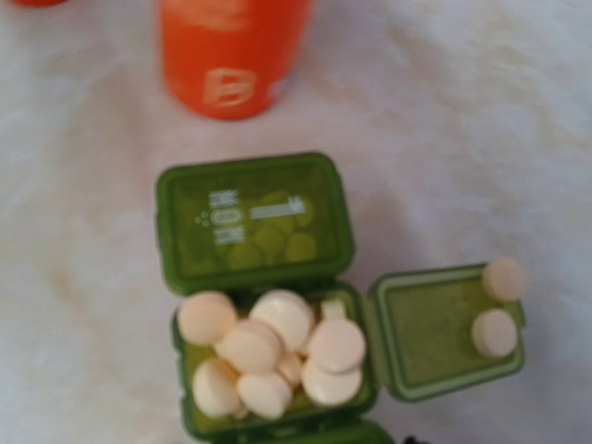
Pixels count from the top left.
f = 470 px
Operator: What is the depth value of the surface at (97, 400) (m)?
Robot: About 0.143 m
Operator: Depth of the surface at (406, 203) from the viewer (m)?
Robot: About 0.189 m
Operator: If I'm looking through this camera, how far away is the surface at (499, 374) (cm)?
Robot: About 10.1 cm
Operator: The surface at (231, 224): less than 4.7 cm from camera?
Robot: No
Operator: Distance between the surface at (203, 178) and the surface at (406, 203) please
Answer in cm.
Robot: About 11.2 cm
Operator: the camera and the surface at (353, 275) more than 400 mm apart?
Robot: No
